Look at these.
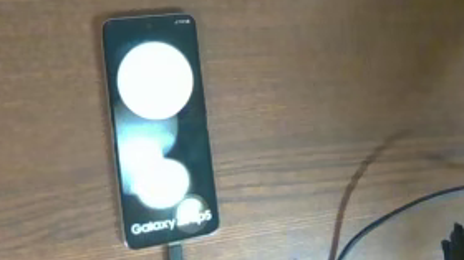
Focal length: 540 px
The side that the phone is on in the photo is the left.
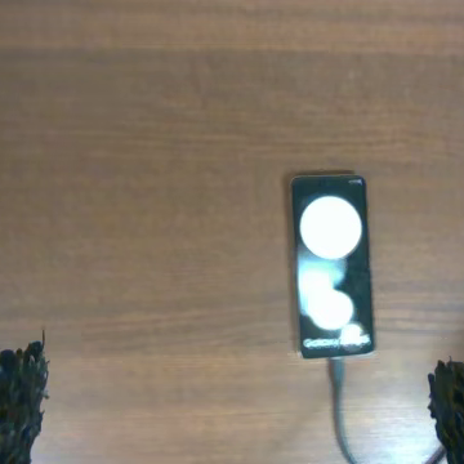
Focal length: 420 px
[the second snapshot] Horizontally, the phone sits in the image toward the right.
